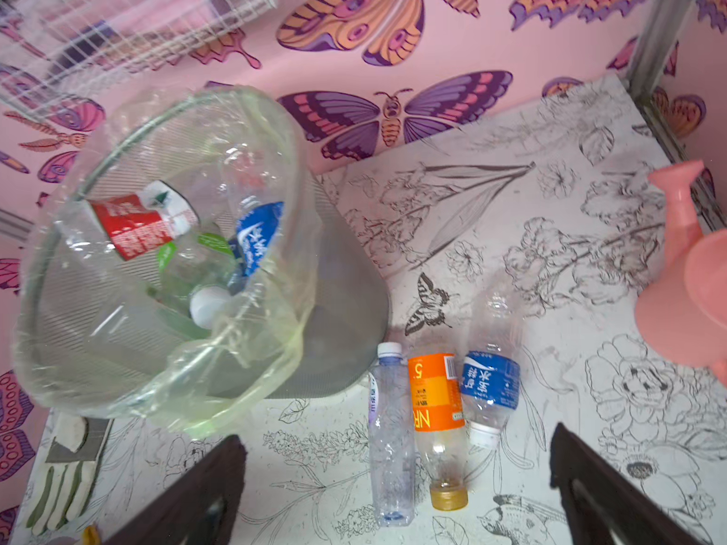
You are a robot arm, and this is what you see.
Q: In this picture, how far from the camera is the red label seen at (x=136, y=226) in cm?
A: 26 cm
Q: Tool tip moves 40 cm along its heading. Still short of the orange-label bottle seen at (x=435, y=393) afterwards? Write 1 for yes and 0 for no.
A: 0
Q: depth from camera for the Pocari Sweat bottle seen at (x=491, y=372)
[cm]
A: 34 cm
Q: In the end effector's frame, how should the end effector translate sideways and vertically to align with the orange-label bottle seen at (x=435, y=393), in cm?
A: 4 cm right / 18 cm down
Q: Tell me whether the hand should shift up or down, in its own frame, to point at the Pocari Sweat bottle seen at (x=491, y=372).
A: down
